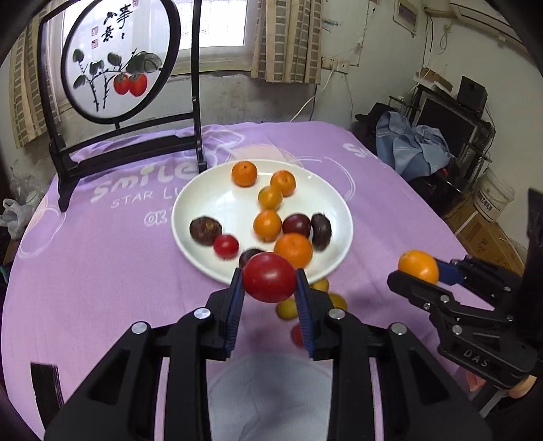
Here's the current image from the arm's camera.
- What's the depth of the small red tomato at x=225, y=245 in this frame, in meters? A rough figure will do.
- 0.24 meters
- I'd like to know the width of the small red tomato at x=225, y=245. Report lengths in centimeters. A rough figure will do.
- 3 centimeters
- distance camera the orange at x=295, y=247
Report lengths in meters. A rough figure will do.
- 0.23 meters
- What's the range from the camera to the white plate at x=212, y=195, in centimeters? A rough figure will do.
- 33 centimeters
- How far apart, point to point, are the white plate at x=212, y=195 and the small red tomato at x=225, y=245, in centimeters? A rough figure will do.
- 12 centimeters
